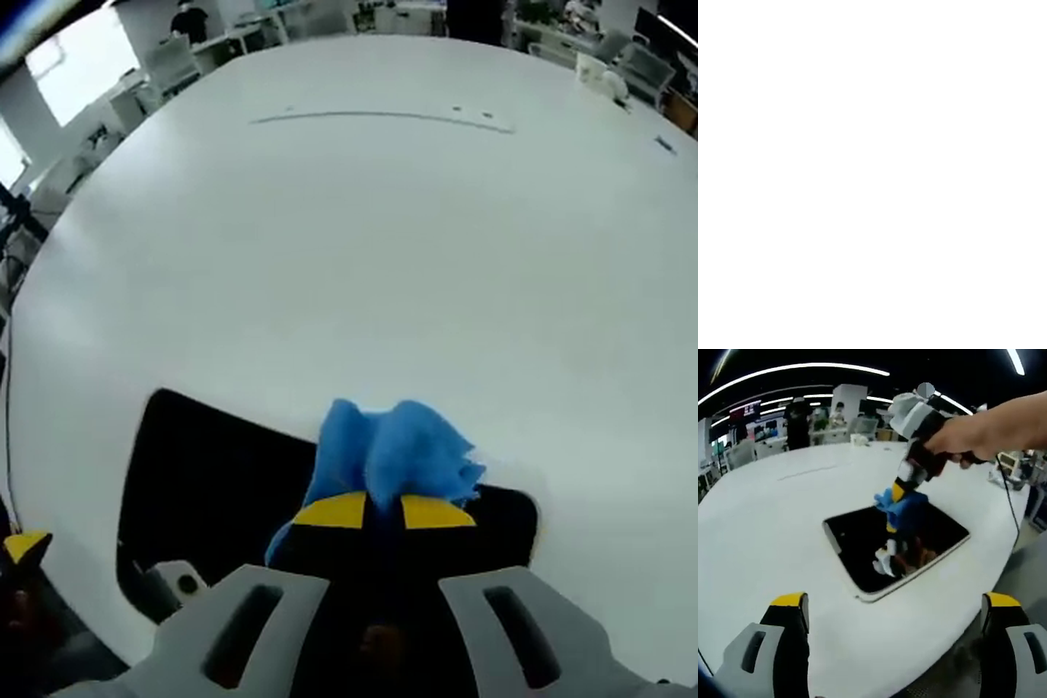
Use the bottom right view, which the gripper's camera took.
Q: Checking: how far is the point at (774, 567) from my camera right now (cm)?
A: About 18.2 cm
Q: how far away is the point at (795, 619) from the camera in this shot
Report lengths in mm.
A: About 67 mm
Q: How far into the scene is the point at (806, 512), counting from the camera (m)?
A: About 0.292 m
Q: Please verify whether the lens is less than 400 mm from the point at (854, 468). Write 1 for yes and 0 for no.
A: 0
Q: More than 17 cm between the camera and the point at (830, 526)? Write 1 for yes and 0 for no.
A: 1
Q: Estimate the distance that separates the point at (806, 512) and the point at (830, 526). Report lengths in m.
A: About 0.080 m
